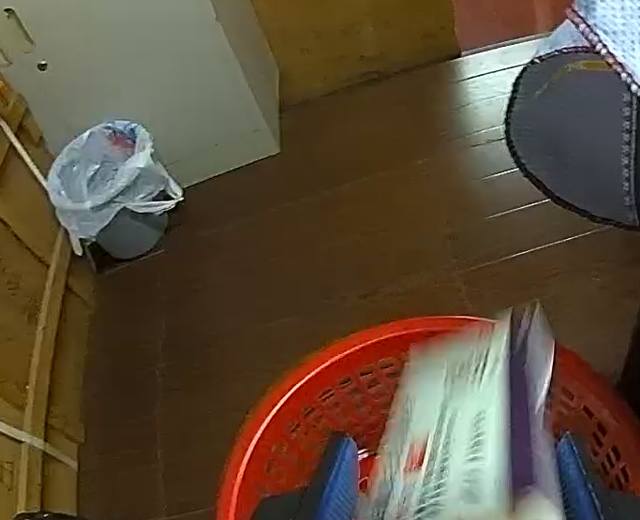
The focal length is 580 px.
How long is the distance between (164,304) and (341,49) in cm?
84.5

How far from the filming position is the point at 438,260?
41.02 inches

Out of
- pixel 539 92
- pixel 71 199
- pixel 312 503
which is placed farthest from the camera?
pixel 71 199

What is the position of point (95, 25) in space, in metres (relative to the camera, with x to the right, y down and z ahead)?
(-0.480, -0.470, 1.049)

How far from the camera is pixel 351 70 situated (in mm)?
1594

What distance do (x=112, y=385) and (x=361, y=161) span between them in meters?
0.718

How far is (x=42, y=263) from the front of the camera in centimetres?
109.4

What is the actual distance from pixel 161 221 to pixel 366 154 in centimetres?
48.8

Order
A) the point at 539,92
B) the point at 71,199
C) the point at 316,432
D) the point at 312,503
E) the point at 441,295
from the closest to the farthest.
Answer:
the point at 312,503 → the point at 539,92 → the point at 316,432 → the point at 441,295 → the point at 71,199

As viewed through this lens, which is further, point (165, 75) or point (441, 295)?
point (165, 75)

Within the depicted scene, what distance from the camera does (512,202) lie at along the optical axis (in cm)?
107.9

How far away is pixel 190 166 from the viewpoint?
4.464ft

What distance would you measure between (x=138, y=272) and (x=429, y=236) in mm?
660

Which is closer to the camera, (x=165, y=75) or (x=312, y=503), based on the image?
(x=312, y=503)

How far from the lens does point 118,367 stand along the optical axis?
1.124m

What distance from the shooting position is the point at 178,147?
4.311 feet

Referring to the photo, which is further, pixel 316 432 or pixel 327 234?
pixel 327 234

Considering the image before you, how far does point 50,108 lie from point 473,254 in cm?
96.3

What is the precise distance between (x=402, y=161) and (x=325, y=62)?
496 mm

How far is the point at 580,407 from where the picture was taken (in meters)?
0.254

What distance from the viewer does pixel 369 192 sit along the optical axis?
3.986 feet

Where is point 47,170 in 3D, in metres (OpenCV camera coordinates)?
(-0.625, -0.204, 1.192)

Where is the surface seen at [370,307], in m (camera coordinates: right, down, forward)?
(0.090, 0.085, 1.021)
